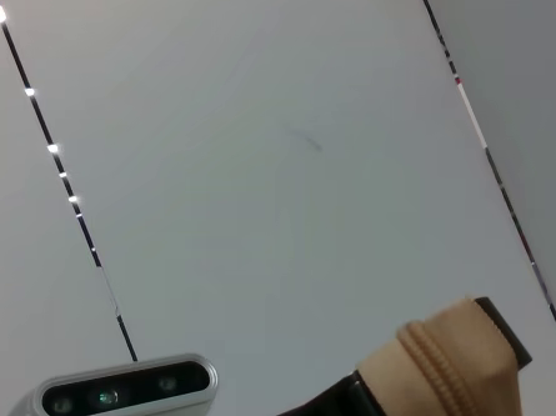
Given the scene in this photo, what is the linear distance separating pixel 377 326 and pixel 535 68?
29.8 centimetres

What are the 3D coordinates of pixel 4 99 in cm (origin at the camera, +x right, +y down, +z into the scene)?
(-27.1, -10.7, 75.7)

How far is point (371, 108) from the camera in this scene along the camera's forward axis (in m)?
0.828

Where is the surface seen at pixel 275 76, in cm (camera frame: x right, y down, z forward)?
(-0.3, -14.0, 81.6)

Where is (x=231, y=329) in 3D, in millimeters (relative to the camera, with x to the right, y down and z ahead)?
(-47, 123, 758)

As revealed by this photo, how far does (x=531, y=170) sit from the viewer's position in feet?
2.584

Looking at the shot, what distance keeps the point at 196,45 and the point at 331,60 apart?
146 millimetres

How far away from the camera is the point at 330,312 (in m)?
0.779

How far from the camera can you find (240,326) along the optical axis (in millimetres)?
761

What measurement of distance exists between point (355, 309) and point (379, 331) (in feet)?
0.112

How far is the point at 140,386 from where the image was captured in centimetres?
26.4

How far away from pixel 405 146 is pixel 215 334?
0.288 meters

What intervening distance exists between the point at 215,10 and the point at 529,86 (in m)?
0.332

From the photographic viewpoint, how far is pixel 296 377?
763 millimetres

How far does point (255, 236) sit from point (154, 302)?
12.3cm

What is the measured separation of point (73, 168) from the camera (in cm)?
75.8

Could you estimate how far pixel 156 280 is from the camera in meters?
0.753

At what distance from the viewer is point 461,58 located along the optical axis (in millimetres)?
839
